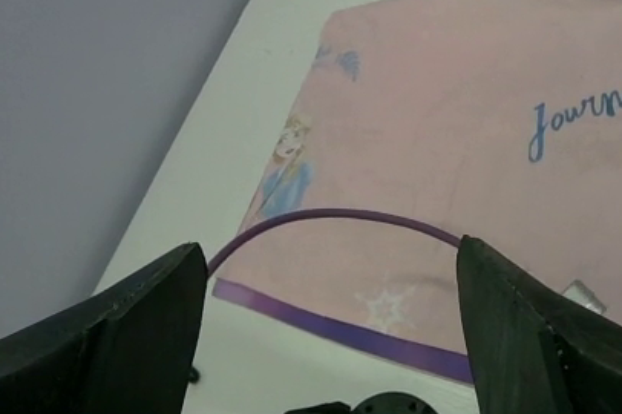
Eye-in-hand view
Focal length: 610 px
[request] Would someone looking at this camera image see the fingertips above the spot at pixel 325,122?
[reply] no
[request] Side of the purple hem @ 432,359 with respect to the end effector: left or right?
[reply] right
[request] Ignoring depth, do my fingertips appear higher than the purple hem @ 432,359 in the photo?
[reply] yes
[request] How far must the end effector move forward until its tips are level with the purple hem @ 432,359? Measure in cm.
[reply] 12
